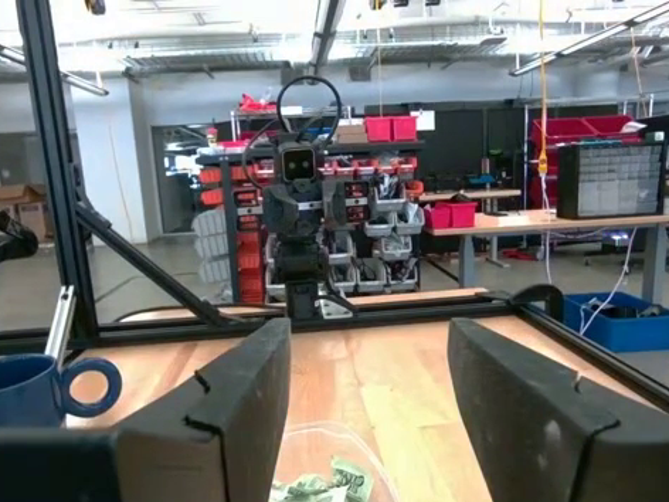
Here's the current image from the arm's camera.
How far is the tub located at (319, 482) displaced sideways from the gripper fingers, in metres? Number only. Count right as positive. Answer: -0.015
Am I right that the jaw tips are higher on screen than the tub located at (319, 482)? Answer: yes
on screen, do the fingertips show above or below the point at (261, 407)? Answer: above
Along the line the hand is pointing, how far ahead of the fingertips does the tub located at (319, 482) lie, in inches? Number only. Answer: 7.7
